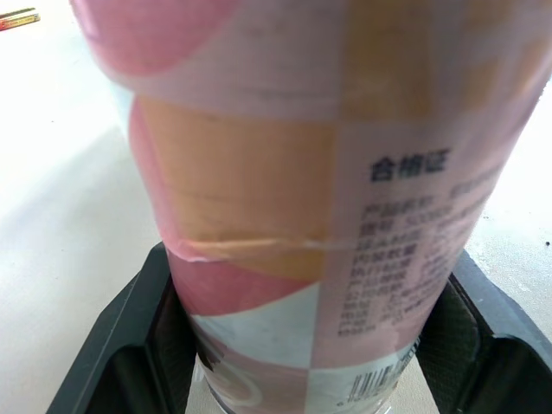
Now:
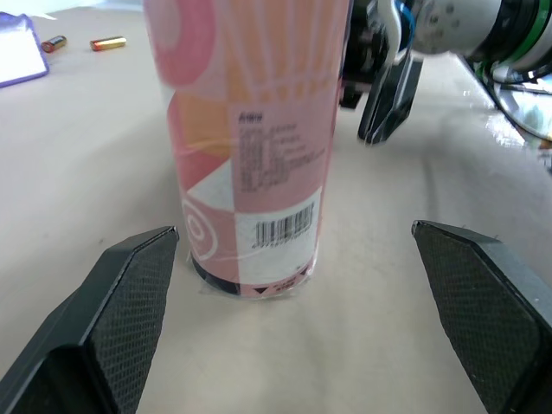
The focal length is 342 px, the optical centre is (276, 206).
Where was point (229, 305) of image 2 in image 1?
out of view
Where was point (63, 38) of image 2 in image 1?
out of view
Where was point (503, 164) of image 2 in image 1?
out of view
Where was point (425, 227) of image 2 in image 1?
on the gripper
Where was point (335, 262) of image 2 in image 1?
hidden
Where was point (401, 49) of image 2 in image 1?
out of view
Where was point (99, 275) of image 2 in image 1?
on the gripper
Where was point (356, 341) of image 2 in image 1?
out of view
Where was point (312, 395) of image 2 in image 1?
out of view
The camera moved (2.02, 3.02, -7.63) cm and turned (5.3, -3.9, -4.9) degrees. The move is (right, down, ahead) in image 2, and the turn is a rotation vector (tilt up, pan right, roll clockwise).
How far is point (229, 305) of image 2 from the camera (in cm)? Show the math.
In image 1: out of view, so can't triangulate
Depth ≈ 14.8 cm
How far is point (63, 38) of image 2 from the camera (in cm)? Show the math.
In image 1: out of view, so can't triangulate
Depth ≈ 47.6 cm
